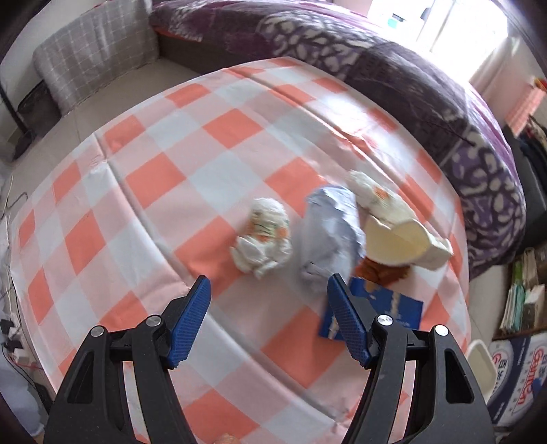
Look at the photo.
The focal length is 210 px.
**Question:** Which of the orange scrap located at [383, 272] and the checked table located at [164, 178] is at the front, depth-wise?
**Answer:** The orange scrap.

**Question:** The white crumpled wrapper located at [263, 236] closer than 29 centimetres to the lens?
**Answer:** Yes.

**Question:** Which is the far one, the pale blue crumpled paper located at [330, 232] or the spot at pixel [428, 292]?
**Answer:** The spot at pixel [428, 292].

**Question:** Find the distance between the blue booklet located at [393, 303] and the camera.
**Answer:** 15.8 centimetres.

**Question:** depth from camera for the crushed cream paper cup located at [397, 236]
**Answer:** 15.2 centimetres.

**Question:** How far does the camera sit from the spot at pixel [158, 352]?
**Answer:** 5.9 centimetres.

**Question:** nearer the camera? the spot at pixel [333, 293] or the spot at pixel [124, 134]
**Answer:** The spot at pixel [333, 293].

